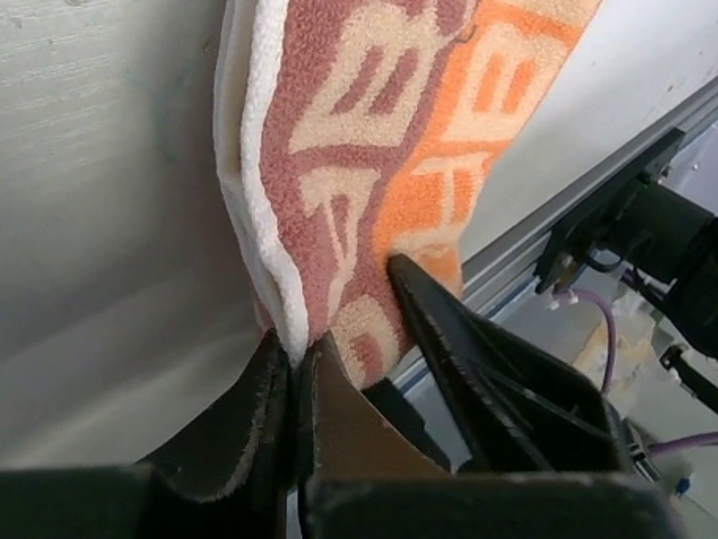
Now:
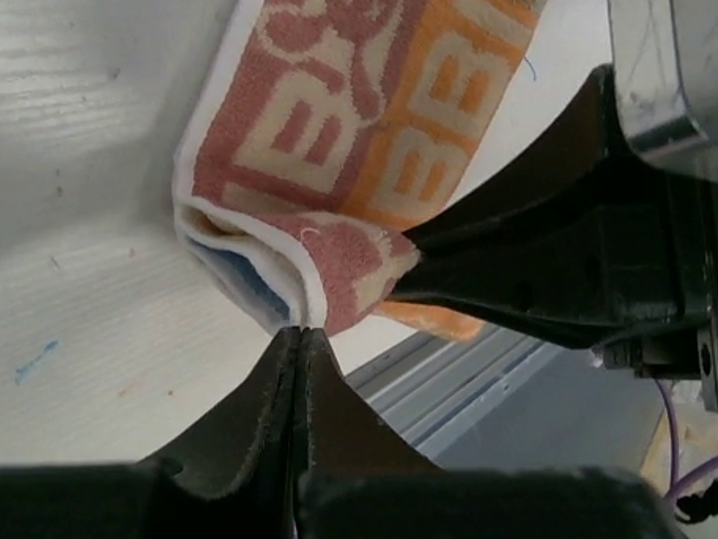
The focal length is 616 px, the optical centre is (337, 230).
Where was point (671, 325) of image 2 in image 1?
moved
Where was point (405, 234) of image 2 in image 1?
moved
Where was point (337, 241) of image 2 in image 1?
moved
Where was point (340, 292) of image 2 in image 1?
moved
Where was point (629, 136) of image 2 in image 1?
moved
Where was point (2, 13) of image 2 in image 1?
out of view
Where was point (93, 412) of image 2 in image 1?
out of view
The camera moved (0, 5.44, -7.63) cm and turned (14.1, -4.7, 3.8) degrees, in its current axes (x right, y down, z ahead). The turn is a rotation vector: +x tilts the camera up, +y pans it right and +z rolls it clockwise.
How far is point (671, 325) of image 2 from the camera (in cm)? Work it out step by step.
In image 1: it moved, so can't triangulate
Depth by eye ≈ 11.8 cm
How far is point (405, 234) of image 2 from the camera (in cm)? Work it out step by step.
In image 1: it moved, so can't triangulate
Depth by eye ≈ 20.0 cm
